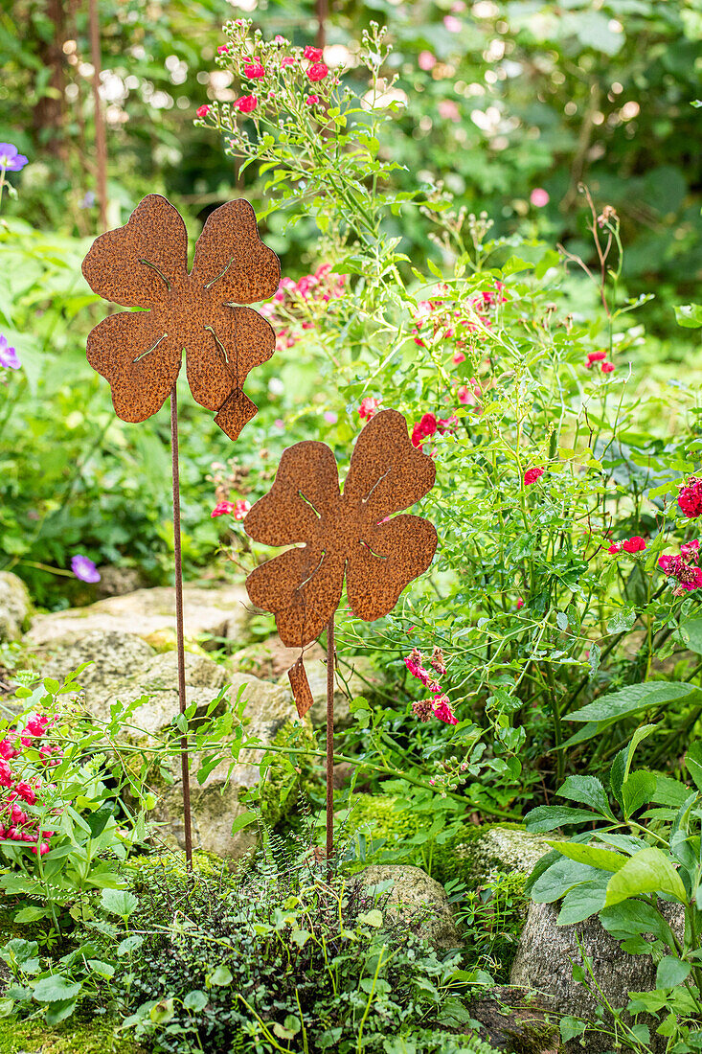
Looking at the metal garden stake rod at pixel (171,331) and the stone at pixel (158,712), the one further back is the stone.
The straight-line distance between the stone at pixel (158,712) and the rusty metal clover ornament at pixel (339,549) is thirty-seven centimetres.
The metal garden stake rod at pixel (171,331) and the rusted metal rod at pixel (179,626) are twenty-seven centimetres apart.
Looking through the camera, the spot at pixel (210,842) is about one hundred twenty-two centimetres away.
